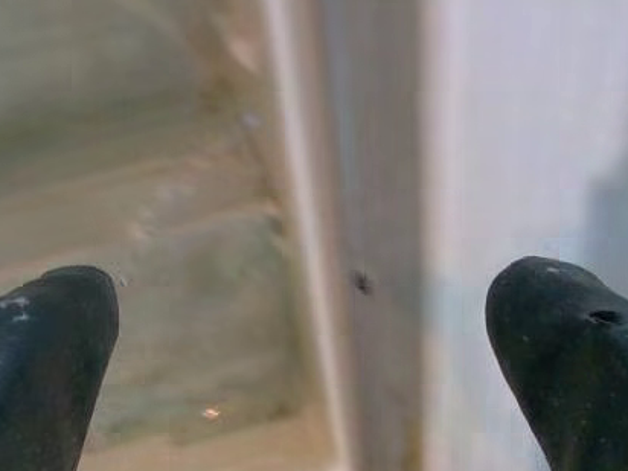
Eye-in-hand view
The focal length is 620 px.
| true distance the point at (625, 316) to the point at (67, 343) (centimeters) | 7 |
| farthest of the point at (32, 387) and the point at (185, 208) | point at (185, 208) |
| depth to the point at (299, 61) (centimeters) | 23 |
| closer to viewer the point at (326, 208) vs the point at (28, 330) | point at (28, 330) |
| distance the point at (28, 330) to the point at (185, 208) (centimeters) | 36 |
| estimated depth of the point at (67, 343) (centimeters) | 8 |
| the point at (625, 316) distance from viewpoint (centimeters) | 8 |
